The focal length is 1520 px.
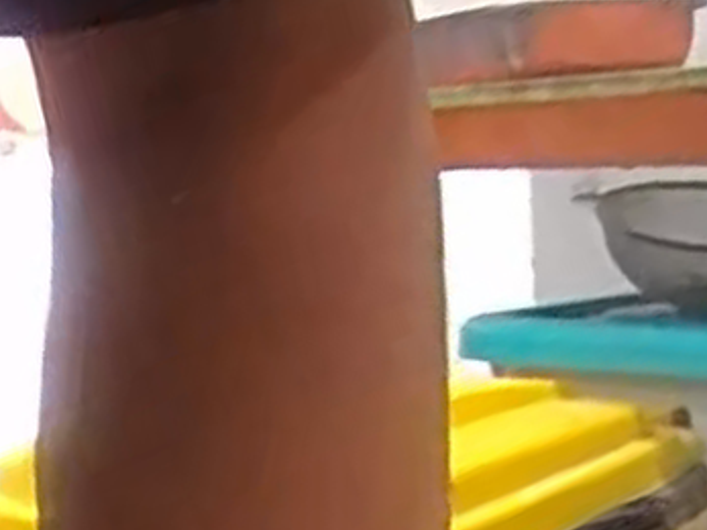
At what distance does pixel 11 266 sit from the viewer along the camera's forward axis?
243.8 cm

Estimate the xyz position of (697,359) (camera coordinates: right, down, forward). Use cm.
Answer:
(30.4, 8.3, 135.2)

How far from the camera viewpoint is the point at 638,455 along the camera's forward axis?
106.3cm

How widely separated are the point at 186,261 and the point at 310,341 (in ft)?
0.079

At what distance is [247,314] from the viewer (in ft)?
0.801

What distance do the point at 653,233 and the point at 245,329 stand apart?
3.888 ft

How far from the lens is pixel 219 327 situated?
244 mm

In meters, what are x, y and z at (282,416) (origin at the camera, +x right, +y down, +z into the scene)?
(-0.011, 0.024, 0.244)

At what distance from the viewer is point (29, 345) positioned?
2.363 meters

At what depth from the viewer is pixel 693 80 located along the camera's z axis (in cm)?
110.8

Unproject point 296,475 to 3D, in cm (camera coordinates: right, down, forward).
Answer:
(-0.9, 3.4, 24.4)

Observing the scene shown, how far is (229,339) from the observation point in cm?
24.4

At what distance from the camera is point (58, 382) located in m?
0.262

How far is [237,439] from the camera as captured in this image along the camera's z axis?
24.3cm
